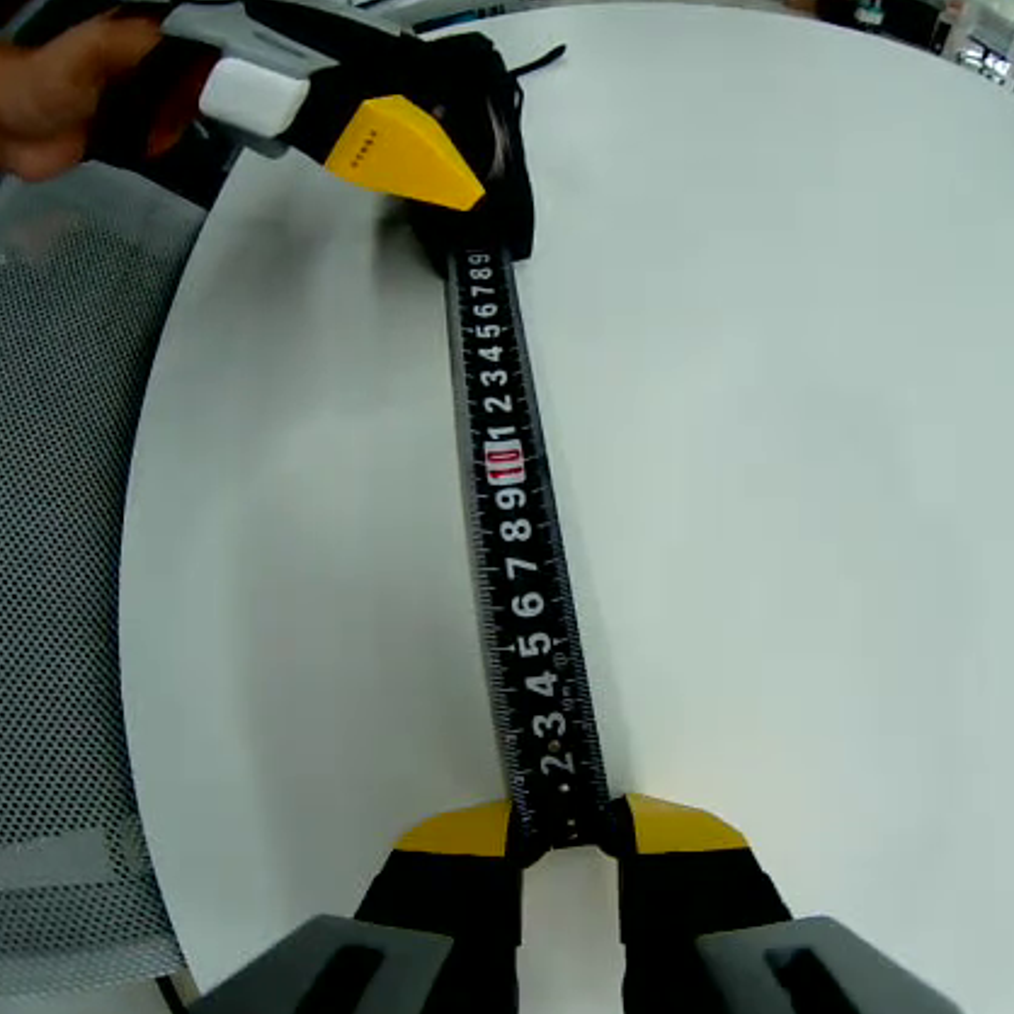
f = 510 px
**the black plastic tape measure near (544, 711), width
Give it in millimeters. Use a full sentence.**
The real width of the black plastic tape measure near (544, 711) is roughly 23 mm.

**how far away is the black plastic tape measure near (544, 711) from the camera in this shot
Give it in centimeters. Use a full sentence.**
The camera is separated from the black plastic tape measure near (544, 711) by 11.5 cm.

